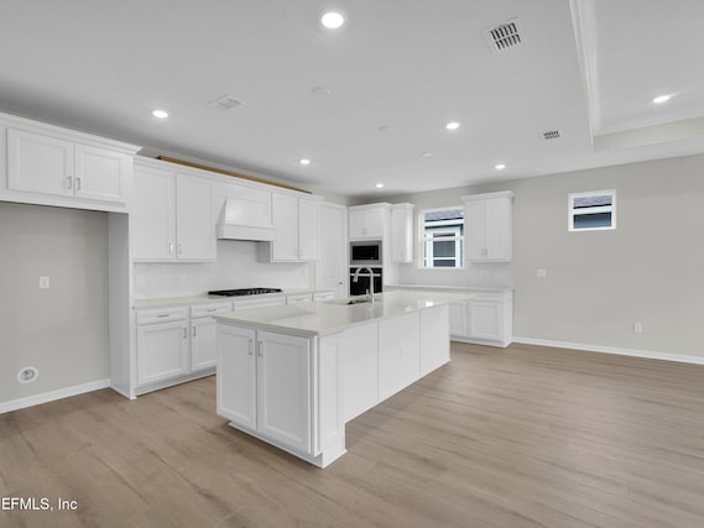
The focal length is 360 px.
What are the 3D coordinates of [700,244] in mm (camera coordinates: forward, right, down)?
(4713, 4359, -248)

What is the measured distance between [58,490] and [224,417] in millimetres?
1059

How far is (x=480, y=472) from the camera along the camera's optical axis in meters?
2.22

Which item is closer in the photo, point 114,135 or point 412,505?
point 412,505

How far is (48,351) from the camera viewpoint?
10.6ft

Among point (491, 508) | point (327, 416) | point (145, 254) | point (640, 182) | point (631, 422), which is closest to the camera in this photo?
point (491, 508)

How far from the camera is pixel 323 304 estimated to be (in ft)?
11.1

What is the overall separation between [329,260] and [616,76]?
14.9ft

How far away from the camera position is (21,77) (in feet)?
8.08

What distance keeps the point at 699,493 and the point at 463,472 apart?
1.25m

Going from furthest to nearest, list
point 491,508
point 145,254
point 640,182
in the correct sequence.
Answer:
1. point 640,182
2. point 145,254
3. point 491,508

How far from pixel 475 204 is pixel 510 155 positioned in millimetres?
1481

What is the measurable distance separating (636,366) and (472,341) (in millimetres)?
2006

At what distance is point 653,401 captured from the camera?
11.2 feet

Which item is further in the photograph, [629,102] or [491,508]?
[629,102]

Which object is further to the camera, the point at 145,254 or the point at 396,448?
the point at 145,254

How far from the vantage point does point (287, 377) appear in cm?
229

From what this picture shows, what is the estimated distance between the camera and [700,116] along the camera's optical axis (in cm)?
406

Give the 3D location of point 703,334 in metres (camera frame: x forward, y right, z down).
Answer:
(4.69, 4.36, 0.88)

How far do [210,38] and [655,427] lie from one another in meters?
4.18

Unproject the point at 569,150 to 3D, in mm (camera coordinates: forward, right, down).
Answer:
(4450, 2606, -1369)

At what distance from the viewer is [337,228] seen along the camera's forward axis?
6.65m

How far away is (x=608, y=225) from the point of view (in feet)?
17.5
